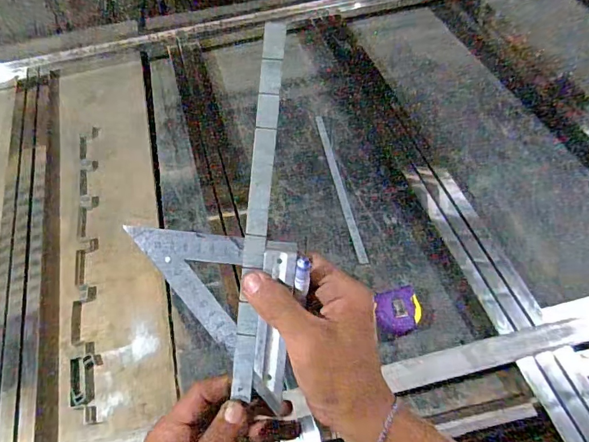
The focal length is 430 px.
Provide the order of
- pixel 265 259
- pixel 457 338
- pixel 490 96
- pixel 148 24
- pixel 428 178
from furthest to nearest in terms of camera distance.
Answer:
pixel 148 24 > pixel 490 96 > pixel 428 178 > pixel 457 338 > pixel 265 259

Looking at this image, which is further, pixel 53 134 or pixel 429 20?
pixel 429 20

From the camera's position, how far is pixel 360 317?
299 millimetres

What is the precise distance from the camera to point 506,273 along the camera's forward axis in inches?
29.57

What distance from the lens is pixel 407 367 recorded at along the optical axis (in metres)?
0.647

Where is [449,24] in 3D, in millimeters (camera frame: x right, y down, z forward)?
(412, -528, 1200)

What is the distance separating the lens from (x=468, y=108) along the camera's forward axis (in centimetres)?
101.3

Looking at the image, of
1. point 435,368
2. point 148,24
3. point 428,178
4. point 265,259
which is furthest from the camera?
point 148,24

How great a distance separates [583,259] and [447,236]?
0.756 feet

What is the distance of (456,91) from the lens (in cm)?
107.2

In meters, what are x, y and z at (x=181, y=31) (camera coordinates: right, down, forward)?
(-0.300, -0.502, 1.122)

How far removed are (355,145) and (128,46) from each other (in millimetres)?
655

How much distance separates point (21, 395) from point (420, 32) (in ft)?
3.924

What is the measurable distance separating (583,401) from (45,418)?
0.770 m

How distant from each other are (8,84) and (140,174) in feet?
1.579

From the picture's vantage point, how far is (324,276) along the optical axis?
31.1 centimetres

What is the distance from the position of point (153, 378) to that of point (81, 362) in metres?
0.120

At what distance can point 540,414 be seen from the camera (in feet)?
2.116

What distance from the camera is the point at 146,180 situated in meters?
0.888

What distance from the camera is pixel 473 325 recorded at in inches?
28.45

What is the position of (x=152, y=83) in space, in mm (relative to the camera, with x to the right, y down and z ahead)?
(-356, -344, 1056)

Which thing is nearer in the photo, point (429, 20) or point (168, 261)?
point (168, 261)

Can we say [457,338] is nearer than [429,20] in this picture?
Yes
